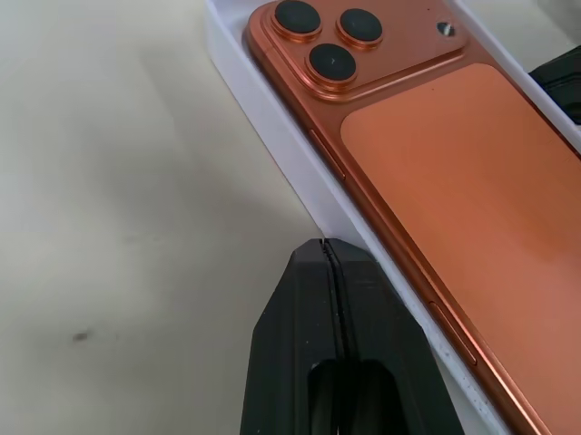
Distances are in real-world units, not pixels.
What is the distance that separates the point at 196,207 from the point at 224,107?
37mm

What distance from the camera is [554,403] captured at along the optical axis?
75mm

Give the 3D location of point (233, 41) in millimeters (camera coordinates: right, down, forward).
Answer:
(-17, -53, 105)

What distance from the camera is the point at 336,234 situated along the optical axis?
9.9 centimetres

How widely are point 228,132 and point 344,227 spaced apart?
5.0cm

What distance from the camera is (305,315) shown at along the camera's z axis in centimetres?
6.2

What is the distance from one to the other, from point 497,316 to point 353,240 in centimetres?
3.7

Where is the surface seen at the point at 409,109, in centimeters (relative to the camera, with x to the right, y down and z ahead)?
(3.4, -3.1, 10.0)

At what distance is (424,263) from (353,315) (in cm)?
3.0

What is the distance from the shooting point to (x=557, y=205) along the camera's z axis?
0.319ft

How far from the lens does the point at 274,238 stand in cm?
10.5

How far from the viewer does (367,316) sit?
62mm

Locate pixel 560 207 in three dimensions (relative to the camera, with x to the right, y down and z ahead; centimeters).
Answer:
(7.4, -0.3, 9.7)

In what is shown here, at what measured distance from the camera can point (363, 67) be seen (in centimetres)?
10.3

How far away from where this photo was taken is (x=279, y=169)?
0.114 m

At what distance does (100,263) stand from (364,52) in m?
0.094

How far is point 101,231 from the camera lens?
9.5 cm

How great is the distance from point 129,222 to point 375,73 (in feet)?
0.266
